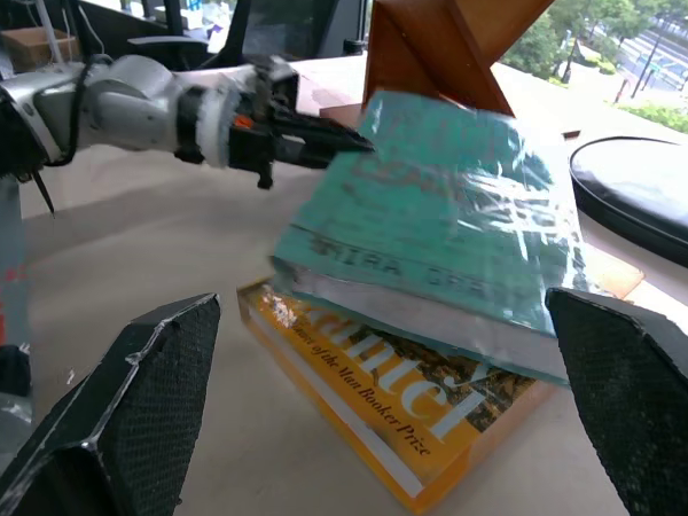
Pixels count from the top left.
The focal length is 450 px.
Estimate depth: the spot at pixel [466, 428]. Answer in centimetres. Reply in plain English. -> The spot at pixel [466, 428] sits 19.3 cm from the camera.
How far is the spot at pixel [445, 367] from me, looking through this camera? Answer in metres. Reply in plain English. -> The spot at pixel [445, 367] sits 0.216 m from the camera.
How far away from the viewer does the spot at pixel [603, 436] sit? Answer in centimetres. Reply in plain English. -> In this image, the depth of the spot at pixel [603, 436] is roughly 7.9 cm.
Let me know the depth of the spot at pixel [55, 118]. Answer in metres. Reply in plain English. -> The spot at pixel [55, 118] is at a depth of 0.296 m.
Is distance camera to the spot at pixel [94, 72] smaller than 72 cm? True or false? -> true
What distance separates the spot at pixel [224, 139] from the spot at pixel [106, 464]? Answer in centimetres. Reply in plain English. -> The 3D distance between the spot at pixel [224, 139] and the spot at pixel [106, 464] comes to 26.9 cm.
